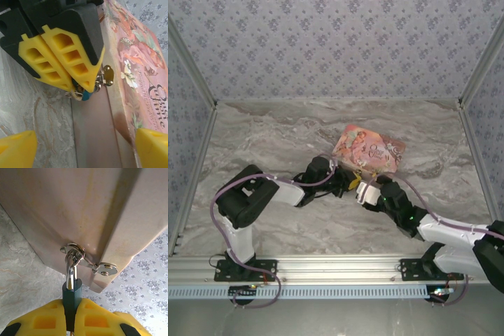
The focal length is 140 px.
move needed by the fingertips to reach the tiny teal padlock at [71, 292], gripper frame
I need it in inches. right 0.0 in / up 0.8 in / back 0.3 in
